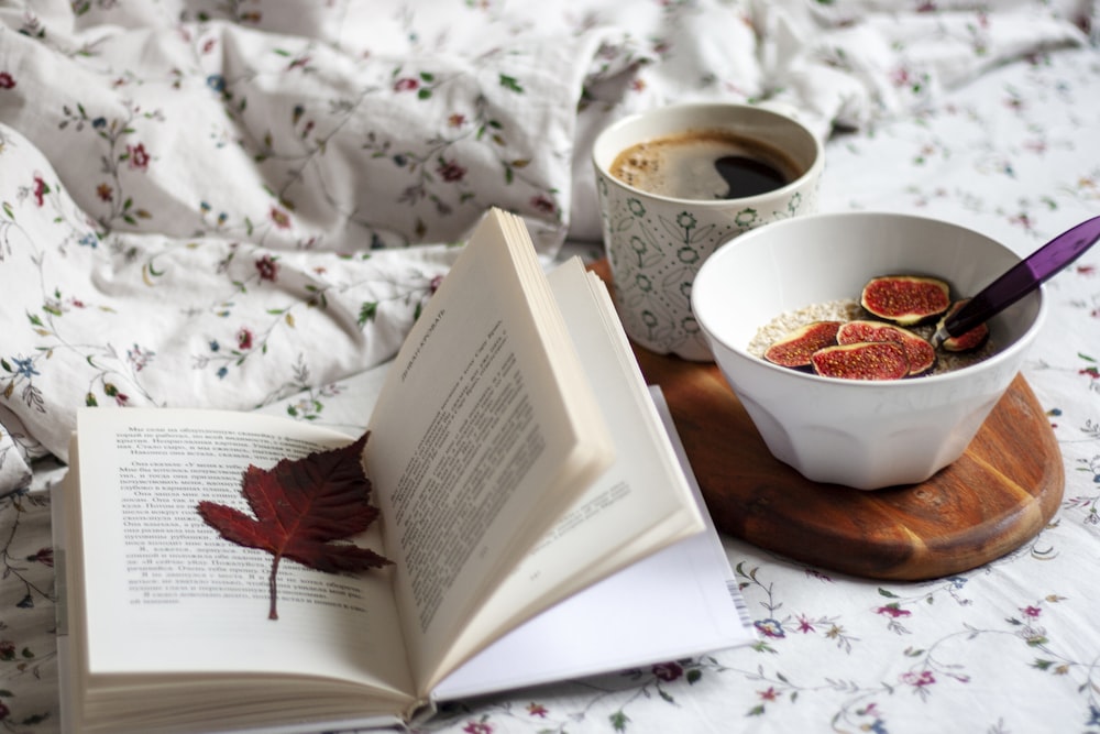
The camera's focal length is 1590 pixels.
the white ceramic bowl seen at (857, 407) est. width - 124 mm.
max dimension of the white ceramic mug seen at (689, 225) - 109 mm.
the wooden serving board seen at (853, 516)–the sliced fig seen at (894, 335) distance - 83 mm.
